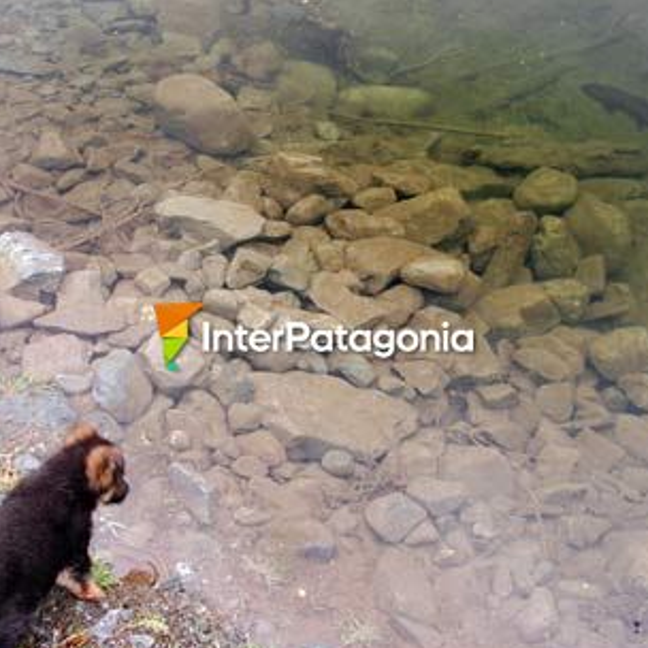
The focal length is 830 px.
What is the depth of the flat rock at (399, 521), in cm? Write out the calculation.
Edges: (376, 536), (415, 500)
Actual size ≈ 26.3 cm
Apparent size = sqrt((415 - 376)^2 + (536 - 500)^2) = 53 px
Distance = focal length * actual size / apparent size = 830 * 26.3 / 53 = 411.9 cm
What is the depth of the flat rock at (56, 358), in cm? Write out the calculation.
Edges: (21, 358), (90, 358)
Actual size ≈ 37.4 cm
Apparent size = 90 - 21 = 69 px
Distance = focal length * actual size / apparent size = 830 * 37.4 / 69 = 449.9 cm
